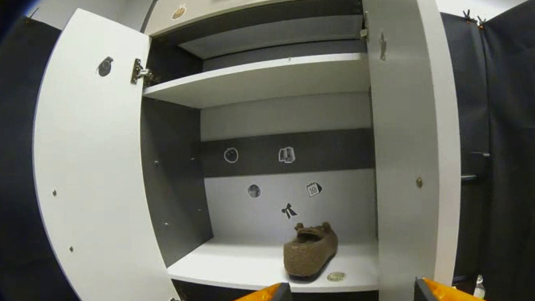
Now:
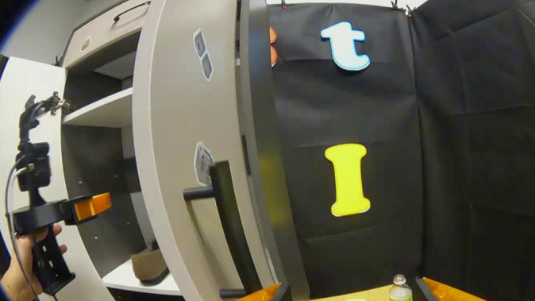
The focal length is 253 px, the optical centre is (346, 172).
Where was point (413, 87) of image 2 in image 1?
[485, 98]
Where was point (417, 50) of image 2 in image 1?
[490, 62]
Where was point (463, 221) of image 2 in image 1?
[523, 231]
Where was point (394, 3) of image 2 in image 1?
[467, 13]
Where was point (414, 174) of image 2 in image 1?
[481, 182]
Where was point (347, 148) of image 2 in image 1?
hidden
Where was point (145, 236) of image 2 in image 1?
[215, 224]
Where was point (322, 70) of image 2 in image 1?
hidden
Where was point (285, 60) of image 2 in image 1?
hidden
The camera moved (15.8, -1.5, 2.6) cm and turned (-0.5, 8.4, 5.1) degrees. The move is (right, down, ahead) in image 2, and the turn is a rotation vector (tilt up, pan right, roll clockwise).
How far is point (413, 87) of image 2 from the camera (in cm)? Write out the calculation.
Match in image 1: (485, 98)
Lens distortion: too large to triangulate
Depth ~ 108.5 cm
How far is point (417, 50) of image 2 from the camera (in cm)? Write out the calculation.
Match in image 1: (490, 62)
Lens distortion: too large to triangulate
Depth ~ 104.6 cm
